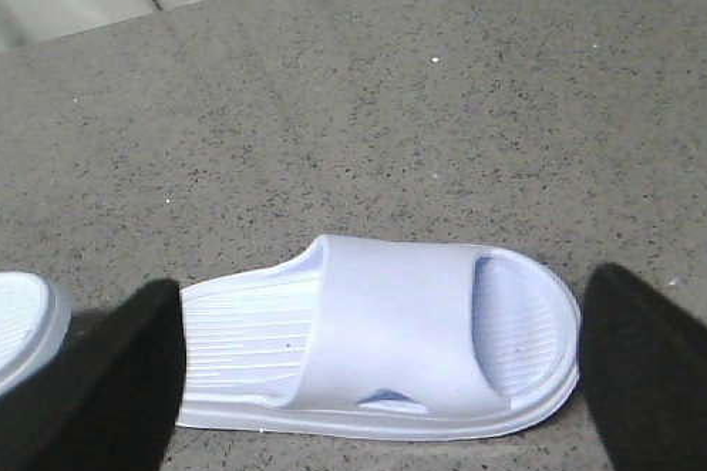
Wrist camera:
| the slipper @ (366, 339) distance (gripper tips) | 214 millimeters |
